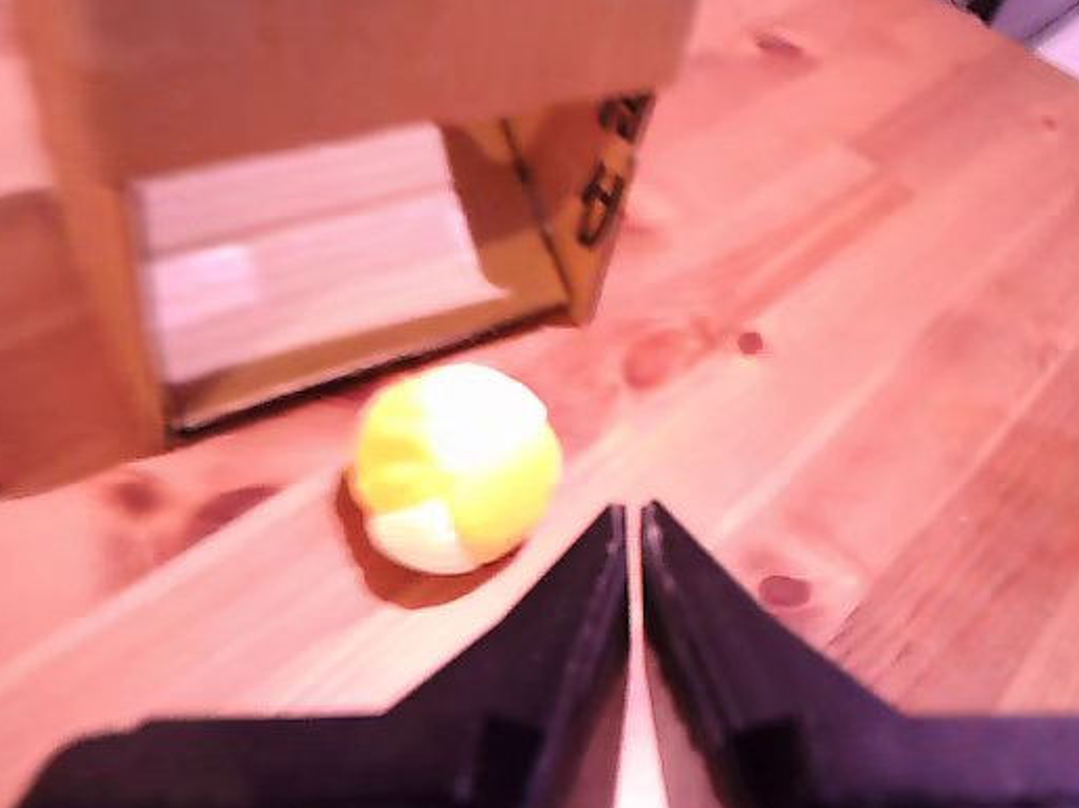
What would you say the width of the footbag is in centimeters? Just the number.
6
